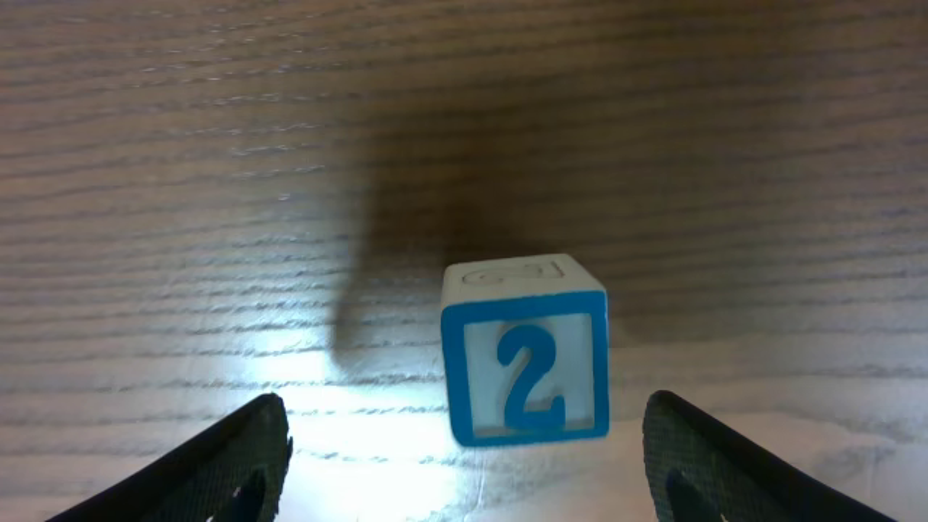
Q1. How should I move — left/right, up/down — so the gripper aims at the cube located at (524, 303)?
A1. Shift it 0.011 meters to the right and 0.031 meters up.

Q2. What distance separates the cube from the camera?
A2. The depth is 0.080 meters.

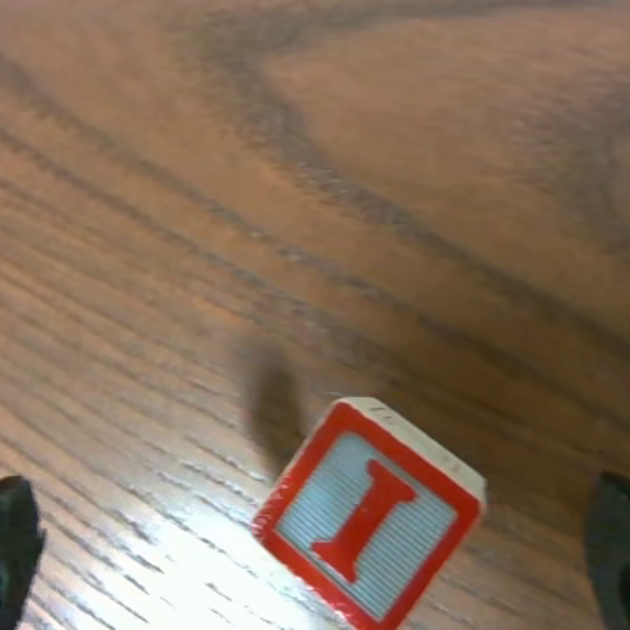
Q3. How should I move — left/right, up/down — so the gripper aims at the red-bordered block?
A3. Shift it 0.011 meters to the right and 0.004 meters up.

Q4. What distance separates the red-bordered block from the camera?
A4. The depth is 0.091 meters.

